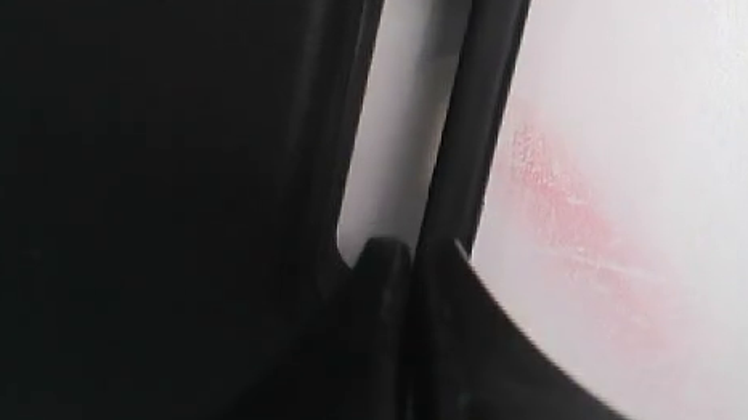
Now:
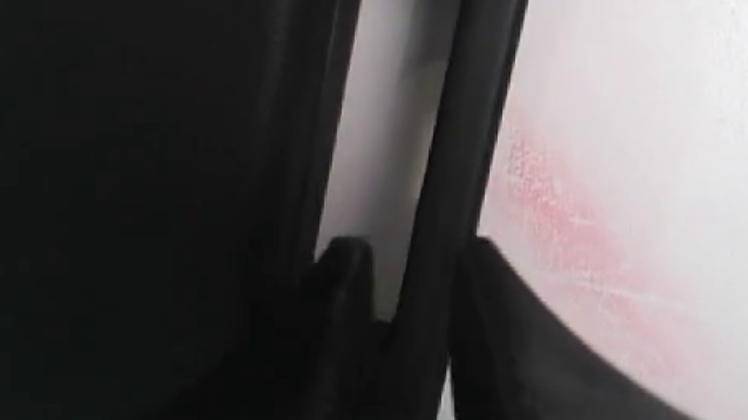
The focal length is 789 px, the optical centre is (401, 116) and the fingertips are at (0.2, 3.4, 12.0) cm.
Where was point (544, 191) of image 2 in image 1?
[544, 173]
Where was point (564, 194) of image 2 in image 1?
[561, 176]
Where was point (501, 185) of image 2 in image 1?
[505, 167]
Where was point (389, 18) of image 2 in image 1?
[409, 15]
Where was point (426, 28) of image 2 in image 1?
[441, 23]
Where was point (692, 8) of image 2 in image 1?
[677, 12]
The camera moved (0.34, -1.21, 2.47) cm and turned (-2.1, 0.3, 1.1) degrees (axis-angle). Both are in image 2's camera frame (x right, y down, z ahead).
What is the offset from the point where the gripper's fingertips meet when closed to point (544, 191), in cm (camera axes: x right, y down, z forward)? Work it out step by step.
In image 1: (544, 173)
Lens distortion: small
With the camera's turn undone = (544, 173) rotated by (2.1, -0.3, -1.1) degrees = (540, 141)
Shift in y = 141 − 191 = -50 px
Pixels from centre = 141 − 116 = 25 px
Depth = (focal length × move down − pixels from centre × move ahead) ÷ shift = (789 × (-1.21) − 25 × 2.47) ÷ (-50) = (-954.69 − 61.75) ÷ (-50) = -1016.44 ÷ (-50) = 20.3 cm
Right of the camera = (x − centre x) × depth ÷ focal length = (544 − 401) × 20.3 ÷ 789 = 3.7 cm
Down from the camera = (y − centre y) × depth ÷ focal length = (191 − 116) × 20.3 ÷ 789 = 1.9 cm
Offset = (right, down, depth) − fingertips = (3.7, 1.9, 20.3) − (0.2, 3.4, 12.0) = (3.5, -1.5, 8.3) cm
If I closed now, would that point be between the fingertips? no
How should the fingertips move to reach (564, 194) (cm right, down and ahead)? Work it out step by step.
In image 1: (561, 176)
Lens distortion: small
With the camera's turn undone = (561, 176) rotated by (2.1, -0.3, -1.1) degrees = (557, 144)
Shift in y = 144 − 194 = -50 px
Pixels from centre = 144 − 116 = 28 px
Depth = (focal length × move down − pixels from centre × move ahead) ÷ shift = (789 × (-1.21) − 28 × 2.47) ÷ (-50) = (-954.69 − 69.16) ÷ (-50) = -1023.85 ÷ (-50) = 20.5 cm
Right of the camera = (x − centre x) × depth ÷ focal length = (564 − 401) × 20.5 ÷ 789 = 4.2 cm
Down from the camera = (y − centre y) × depth ÷ focal length = (194 − 116) × 20.5 ÷ 789 = 2.0 cm
Offset = (right, down, depth) − fingertips = (4.2, 2.0, 20.5) − (0.2, 3.4, 12.0) = (4.0, -1.4, 8.5) cm
If I closed now, would that point be between the fingertips? no
